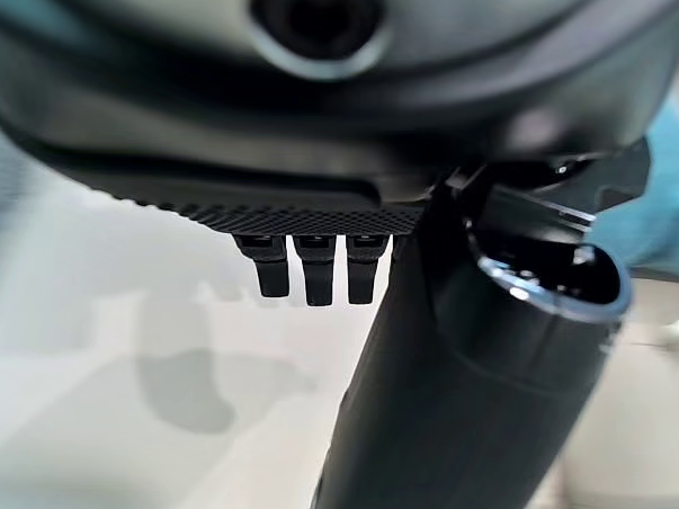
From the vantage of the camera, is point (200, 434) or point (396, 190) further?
point (200, 434)

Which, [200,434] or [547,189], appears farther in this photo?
[200,434]

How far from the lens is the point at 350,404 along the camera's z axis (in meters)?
0.093

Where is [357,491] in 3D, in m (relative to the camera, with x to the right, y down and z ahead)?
(0.005, 0.064, 0.089)

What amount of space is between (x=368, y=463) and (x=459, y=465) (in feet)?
0.082

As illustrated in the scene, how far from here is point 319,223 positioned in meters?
0.086

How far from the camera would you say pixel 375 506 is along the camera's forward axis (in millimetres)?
86

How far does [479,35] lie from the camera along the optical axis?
0.045 metres

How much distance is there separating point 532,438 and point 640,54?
0.217 feet

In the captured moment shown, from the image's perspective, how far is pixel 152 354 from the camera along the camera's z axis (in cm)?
21.5

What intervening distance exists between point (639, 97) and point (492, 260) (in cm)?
3.2

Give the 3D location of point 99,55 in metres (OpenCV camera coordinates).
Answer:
(-0.031, -0.025, 0.046)

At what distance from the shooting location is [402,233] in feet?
0.313

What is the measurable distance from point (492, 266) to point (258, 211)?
0.049 metres

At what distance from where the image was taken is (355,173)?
61 mm

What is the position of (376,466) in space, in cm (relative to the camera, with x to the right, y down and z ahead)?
(0.9, 5.3, 8.3)

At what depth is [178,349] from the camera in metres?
0.219

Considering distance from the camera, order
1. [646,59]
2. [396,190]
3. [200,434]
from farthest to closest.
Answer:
[200,434], [396,190], [646,59]

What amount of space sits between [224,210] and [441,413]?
6.3 cm

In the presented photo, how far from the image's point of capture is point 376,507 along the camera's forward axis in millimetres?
86

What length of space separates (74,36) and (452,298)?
66 millimetres

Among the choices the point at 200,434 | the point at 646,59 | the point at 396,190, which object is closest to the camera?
the point at 646,59
